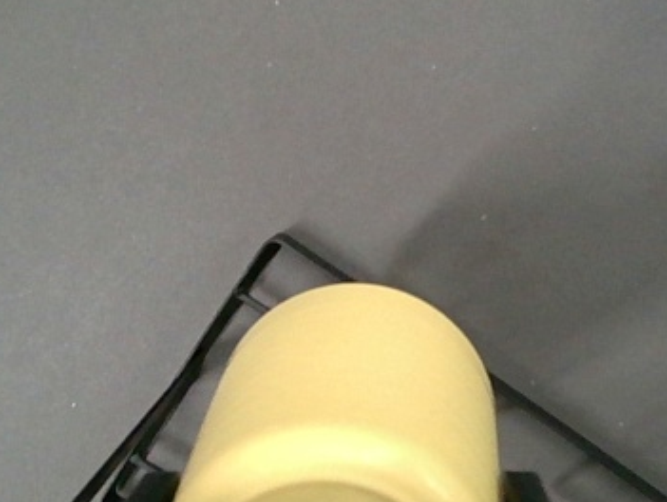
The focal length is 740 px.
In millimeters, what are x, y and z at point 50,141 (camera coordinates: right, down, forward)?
(-105, -41, 279)

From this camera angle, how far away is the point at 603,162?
0.860ft

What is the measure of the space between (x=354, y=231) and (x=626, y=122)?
0.11 metres

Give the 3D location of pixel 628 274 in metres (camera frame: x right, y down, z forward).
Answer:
(0.110, 0.009, 0.268)

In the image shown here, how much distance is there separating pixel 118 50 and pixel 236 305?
0.10 meters

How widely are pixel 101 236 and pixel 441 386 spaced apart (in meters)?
0.18

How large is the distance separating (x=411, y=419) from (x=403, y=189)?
15.1 cm

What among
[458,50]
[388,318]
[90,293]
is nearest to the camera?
[388,318]

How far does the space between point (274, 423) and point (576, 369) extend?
0.598ft

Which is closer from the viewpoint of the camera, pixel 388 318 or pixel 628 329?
pixel 388 318

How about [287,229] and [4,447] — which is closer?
[287,229]

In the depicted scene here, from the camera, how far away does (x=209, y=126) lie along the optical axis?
273 millimetres

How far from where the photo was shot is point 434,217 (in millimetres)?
271

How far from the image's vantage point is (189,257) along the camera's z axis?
0.926 ft

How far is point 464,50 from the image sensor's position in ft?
0.85

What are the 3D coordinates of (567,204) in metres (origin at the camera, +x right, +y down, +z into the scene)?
(0.086, -0.017, 0.266)

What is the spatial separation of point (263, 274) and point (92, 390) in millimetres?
84

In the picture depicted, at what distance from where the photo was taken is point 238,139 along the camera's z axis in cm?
27.3

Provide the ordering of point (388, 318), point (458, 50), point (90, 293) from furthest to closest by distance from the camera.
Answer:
1. point (90, 293)
2. point (458, 50)
3. point (388, 318)

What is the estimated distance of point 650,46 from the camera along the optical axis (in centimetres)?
25.4

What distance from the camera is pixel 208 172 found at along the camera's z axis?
0.906 feet

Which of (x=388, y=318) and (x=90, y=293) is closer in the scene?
(x=388, y=318)

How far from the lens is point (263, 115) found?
0.27 meters
